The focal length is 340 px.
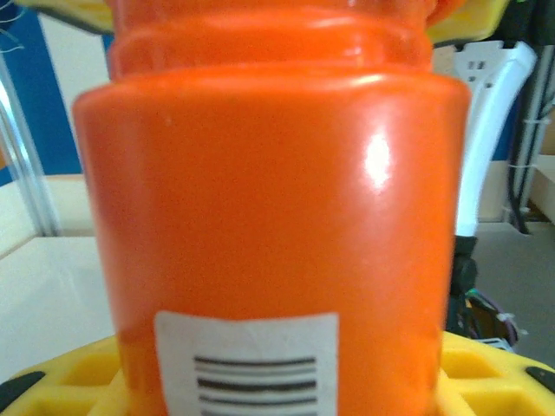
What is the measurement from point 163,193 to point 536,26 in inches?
15.67

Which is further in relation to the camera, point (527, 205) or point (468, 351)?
point (527, 205)

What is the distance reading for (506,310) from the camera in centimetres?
47.1

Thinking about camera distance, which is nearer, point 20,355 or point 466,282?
point 466,282

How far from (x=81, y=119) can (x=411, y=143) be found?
4.7 centimetres

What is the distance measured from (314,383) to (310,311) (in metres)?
0.011

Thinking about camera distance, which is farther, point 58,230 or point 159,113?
point 58,230

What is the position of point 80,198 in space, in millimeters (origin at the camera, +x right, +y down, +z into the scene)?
(-453, -20, 776)

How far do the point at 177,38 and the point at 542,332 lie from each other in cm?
55.2

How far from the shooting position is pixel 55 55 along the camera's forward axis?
0.662m

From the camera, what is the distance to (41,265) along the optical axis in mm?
647

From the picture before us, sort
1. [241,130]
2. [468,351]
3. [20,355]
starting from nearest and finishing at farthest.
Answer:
[241,130] < [468,351] < [20,355]

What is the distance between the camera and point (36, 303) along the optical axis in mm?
537

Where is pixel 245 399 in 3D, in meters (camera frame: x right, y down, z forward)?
(-0.005, 0.028, 0.050)

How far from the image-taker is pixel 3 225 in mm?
707

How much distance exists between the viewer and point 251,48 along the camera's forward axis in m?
0.046

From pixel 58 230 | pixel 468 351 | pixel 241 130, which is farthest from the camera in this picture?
pixel 58 230

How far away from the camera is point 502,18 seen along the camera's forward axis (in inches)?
12.65

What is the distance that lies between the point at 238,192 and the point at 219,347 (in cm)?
2.3

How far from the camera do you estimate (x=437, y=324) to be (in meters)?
0.057

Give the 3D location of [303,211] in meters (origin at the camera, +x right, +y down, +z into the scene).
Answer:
(0.003, 0.000, 0.045)

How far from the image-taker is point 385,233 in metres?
0.048
